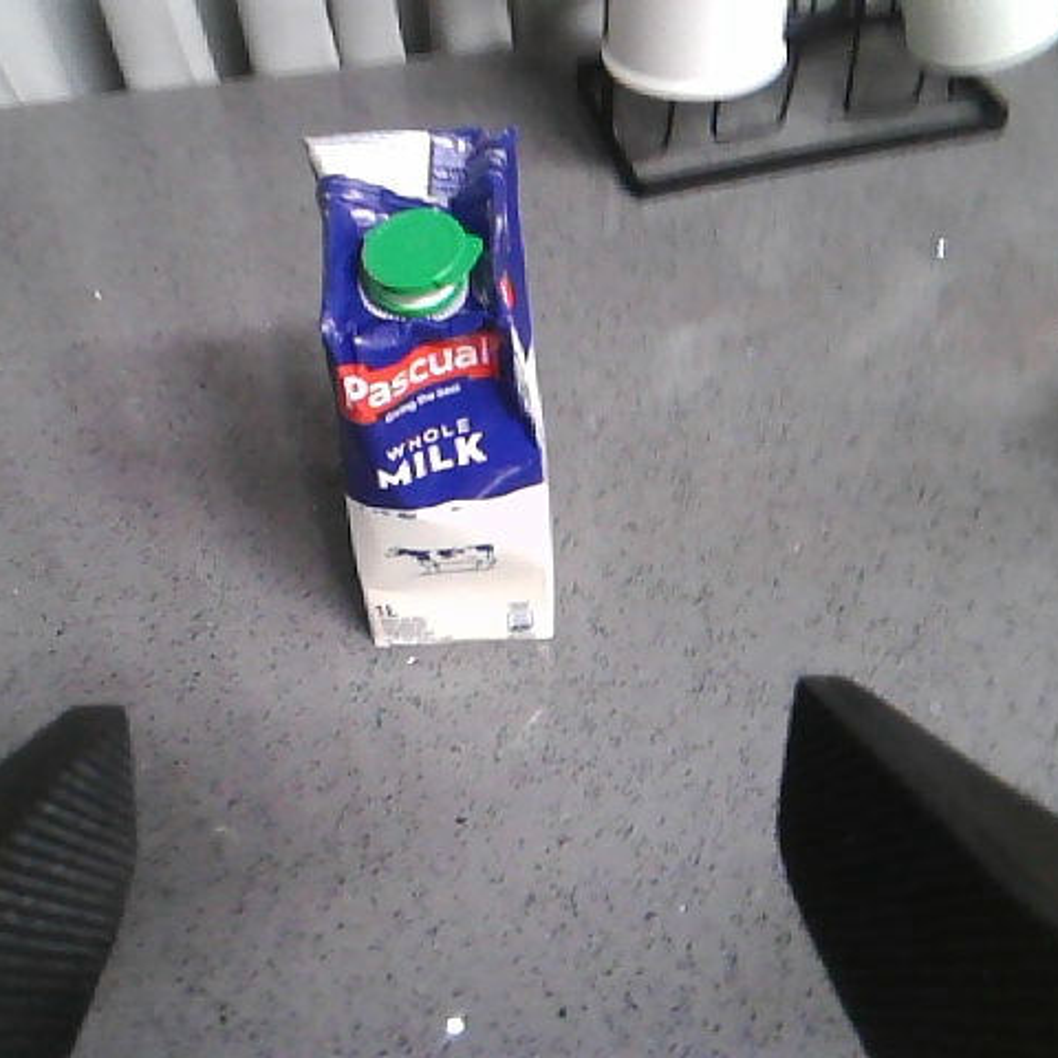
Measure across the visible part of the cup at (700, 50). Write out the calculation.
Actual size ≈ 9.3 cm
Opposite edges: (602, 50), (785, 50)
Size in the image = 785 − 602 = 183 px
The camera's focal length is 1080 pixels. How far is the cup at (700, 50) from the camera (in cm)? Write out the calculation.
Depth = focal length × actual size ÷ size in the image = 1080 × 9.3 ÷ 183 = 54.9 cm
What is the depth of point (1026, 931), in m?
0.07
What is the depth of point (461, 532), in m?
0.38
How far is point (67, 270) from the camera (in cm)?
60.9
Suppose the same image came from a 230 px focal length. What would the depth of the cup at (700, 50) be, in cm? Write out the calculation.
Depth = focal length × actual size ÷ size in the image = 230 × 9.3 ÷ 183 = 11.7 cm
